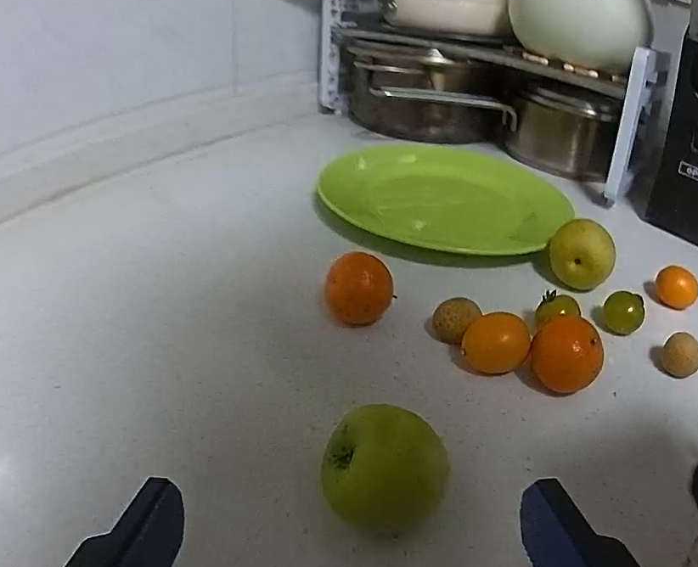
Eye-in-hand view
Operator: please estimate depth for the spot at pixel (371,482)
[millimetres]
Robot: approximately 174 millimetres
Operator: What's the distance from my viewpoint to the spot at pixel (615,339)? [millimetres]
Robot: approximately 311 millimetres
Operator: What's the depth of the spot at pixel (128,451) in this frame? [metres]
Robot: approximately 0.224 metres
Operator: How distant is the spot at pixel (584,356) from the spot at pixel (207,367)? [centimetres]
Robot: approximately 20.1 centimetres
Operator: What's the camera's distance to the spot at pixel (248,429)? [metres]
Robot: approximately 0.240 metres
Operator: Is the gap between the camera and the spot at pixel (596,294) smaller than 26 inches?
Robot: yes
